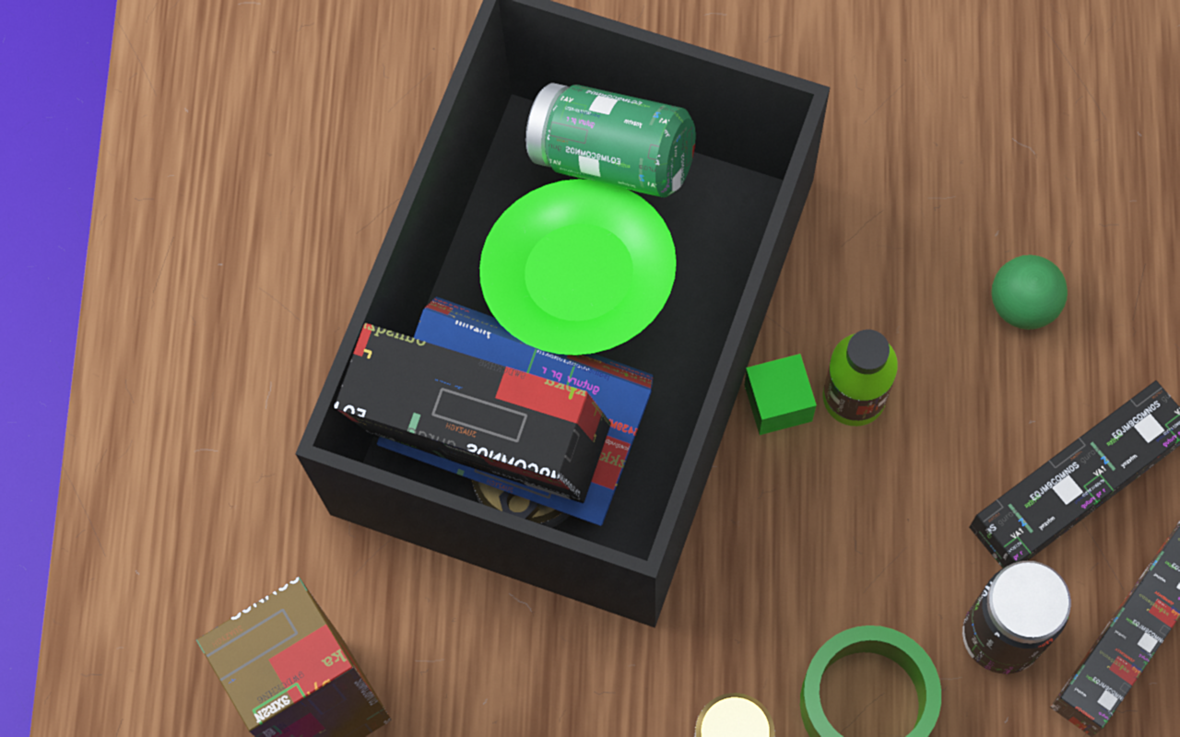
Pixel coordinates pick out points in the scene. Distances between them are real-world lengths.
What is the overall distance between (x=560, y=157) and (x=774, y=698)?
1.393ft

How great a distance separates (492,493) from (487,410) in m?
0.180

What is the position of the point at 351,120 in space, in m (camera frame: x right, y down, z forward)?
(-0.191, -0.199, 1.742)

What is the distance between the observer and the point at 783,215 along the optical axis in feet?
5.001

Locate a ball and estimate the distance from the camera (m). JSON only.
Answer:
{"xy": [1029, 292], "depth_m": 1.624}

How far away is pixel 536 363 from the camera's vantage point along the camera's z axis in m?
1.523

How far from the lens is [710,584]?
161.7 cm

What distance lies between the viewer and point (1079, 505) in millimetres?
1588

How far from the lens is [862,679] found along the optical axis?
5.223 feet

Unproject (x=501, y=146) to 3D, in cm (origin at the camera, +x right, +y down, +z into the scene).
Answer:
(-7.0, -17.6, 172.8)

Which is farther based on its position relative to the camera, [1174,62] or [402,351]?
[1174,62]

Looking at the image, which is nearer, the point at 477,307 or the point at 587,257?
the point at 587,257

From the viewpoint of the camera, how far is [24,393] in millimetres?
2376

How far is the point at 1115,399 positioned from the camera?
1653 millimetres

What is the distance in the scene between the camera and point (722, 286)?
168.6cm

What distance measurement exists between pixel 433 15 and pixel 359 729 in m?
0.589

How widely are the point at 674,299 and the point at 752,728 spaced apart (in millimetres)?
378

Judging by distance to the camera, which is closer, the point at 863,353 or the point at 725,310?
the point at 863,353
